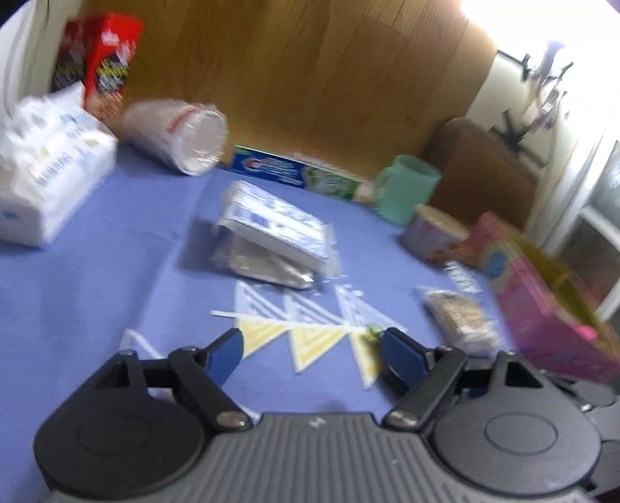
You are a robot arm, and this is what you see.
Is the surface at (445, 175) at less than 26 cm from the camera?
No.
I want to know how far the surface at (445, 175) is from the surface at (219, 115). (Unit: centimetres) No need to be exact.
40
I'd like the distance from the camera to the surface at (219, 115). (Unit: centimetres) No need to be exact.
30
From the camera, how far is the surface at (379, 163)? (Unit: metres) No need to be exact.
0.49
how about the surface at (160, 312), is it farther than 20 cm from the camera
No.
